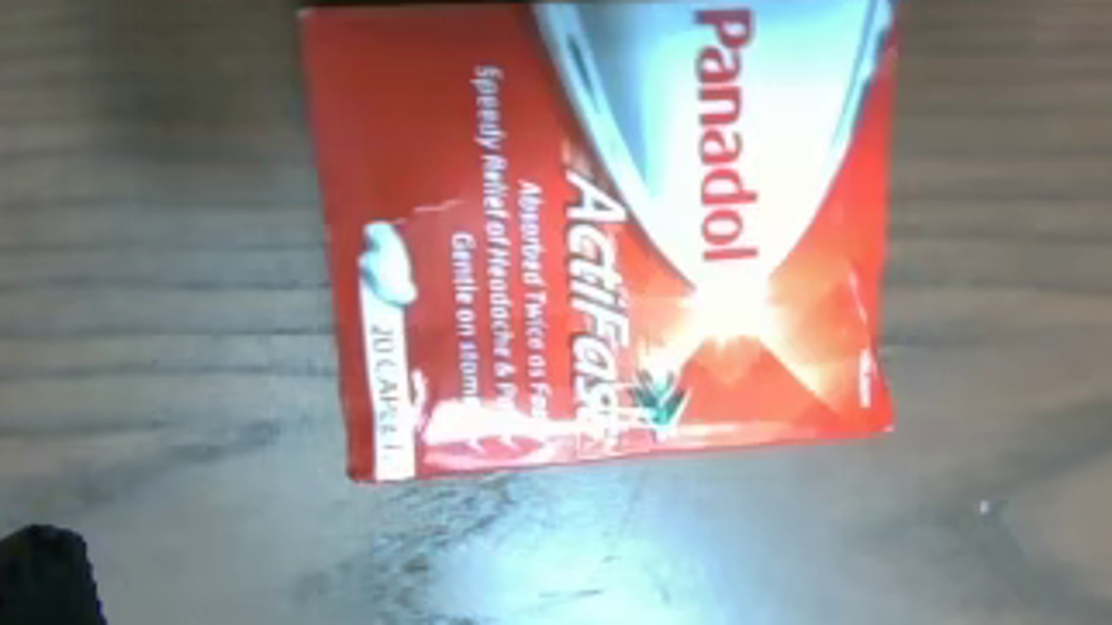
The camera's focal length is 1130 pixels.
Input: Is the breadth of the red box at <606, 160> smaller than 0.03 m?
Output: no
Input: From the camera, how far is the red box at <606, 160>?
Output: 162 mm
